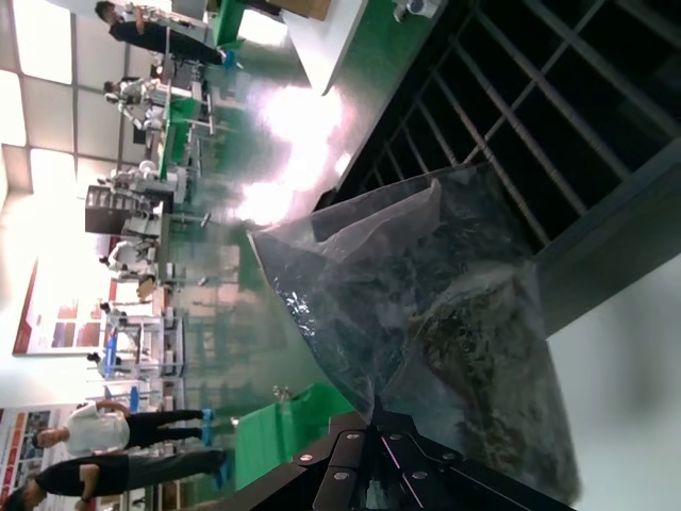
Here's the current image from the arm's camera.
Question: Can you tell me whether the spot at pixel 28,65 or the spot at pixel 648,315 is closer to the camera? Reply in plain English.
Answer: The spot at pixel 28,65 and the spot at pixel 648,315 differ in depth, and the closer of them is the spot at pixel 648,315.

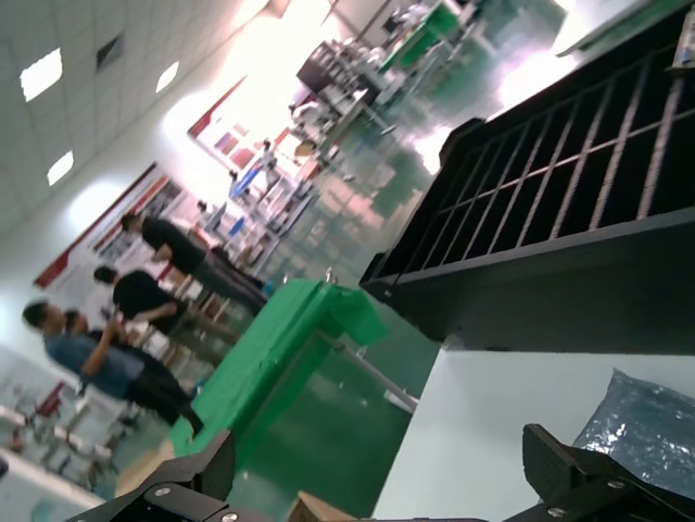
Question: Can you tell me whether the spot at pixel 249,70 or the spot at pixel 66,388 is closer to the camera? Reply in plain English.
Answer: The spot at pixel 249,70 and the spot at pixel 66,388 differ in depth, and the closer of them is the spot at pixel 66,388.

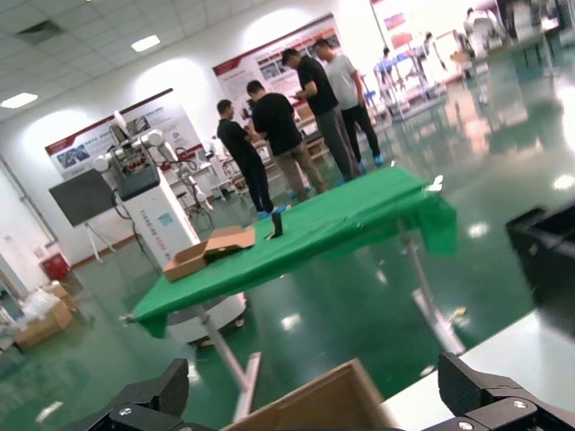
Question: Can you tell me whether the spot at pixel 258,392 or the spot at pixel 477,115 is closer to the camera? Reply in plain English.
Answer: The spot at pixel 258,392 and the spot at pixel 477,115 differ in depth, and the closer of them is the spot at pixel 258,392.

